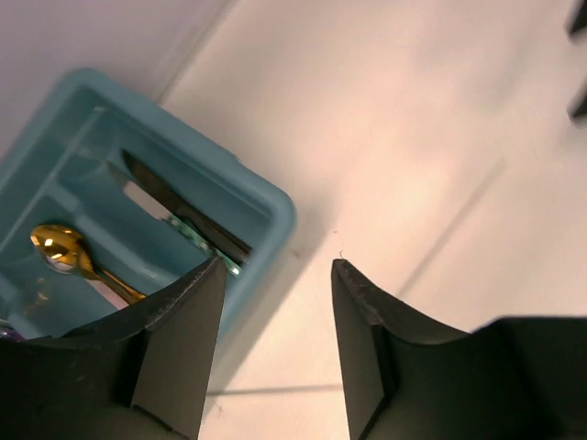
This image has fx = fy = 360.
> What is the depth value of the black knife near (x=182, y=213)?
Roughly 41.4 centimetres
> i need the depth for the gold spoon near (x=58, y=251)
Roughly 40.8 centimetres
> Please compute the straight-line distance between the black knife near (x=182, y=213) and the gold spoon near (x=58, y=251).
Roughly 15.0 centimetres
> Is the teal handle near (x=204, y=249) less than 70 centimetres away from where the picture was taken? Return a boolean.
True
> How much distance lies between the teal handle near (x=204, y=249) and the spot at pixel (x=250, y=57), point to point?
Roughly 24.6 centimetres
